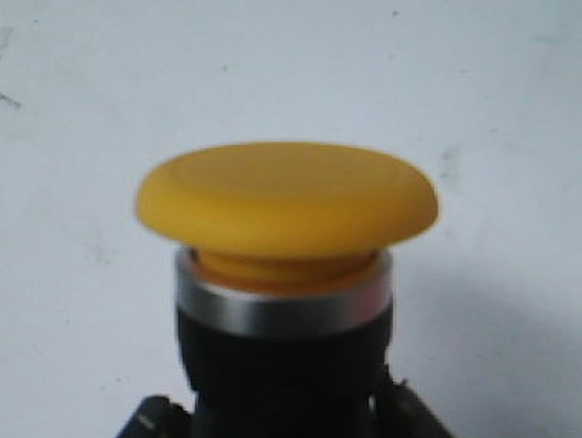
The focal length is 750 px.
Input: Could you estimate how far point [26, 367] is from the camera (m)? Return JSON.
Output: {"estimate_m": 0.286}
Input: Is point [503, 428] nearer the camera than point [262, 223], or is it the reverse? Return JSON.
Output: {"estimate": "point [262, 223]"}
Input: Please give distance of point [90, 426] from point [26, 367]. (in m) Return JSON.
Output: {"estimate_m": 0.035}
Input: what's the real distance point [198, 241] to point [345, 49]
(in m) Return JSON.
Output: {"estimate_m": 0.201}
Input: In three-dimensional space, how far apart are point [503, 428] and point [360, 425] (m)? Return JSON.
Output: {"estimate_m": 0.159}
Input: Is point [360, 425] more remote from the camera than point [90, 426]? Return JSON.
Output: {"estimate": false}
